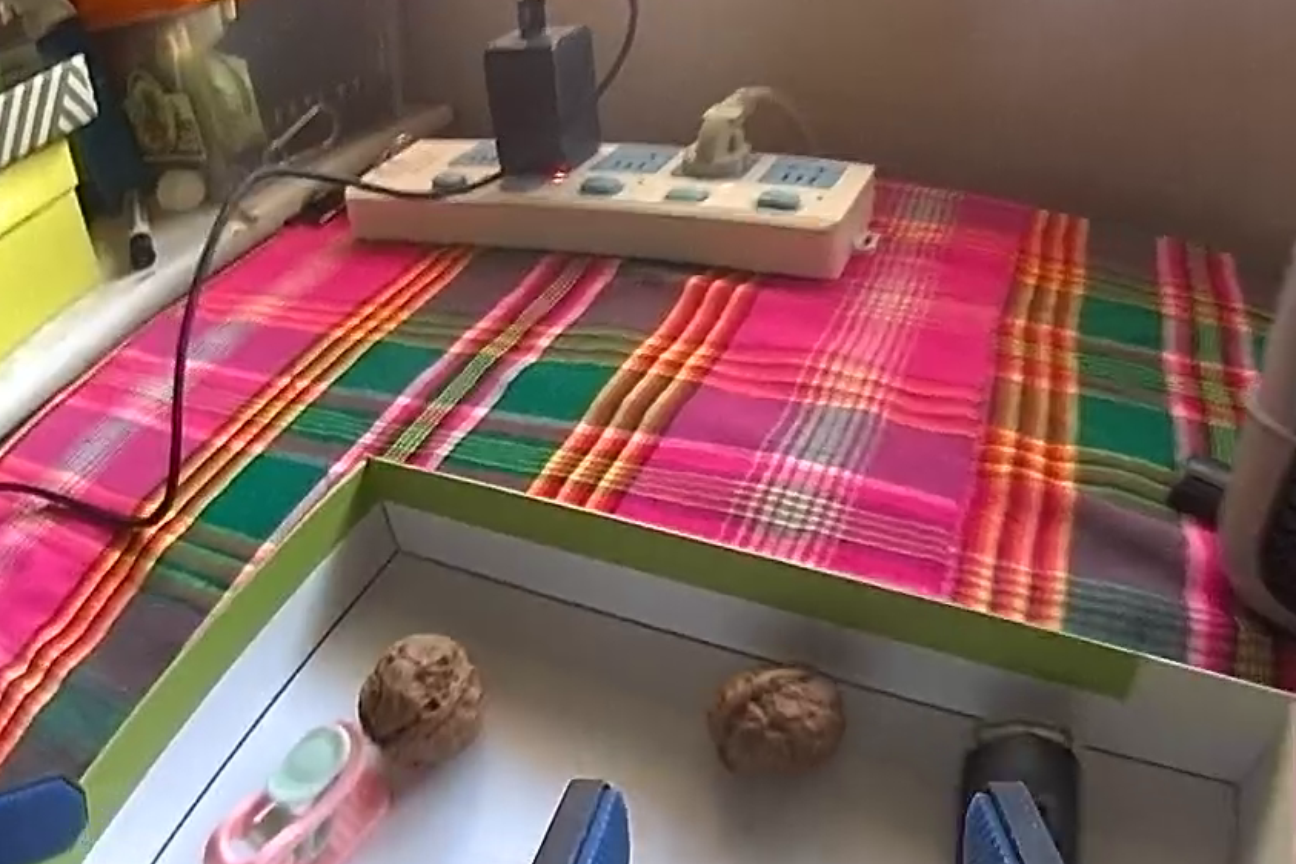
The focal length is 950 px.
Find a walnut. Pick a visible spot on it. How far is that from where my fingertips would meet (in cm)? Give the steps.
Where the fingertips would meet: pixel (795, 830), depth: about 12.9 cm
Walnut: pixel (774, 720), depth: about 19.1 cm
Ahead = object depth - fingertip depth = 19.1 - 12.9 = 6.2 cm
Right of the fingertips: about -0.4 cm
Down from the fingertips: about -0.6 cm
Straight-line distance = sqrt(ahead^2 + right^2 + down^2) = sqrt(6.2^2 + (-0.4)^2 + (-0.6)^2) = 6.2 cm
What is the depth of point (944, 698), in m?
0.215
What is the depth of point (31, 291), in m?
0.370
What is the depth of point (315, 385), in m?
0.324
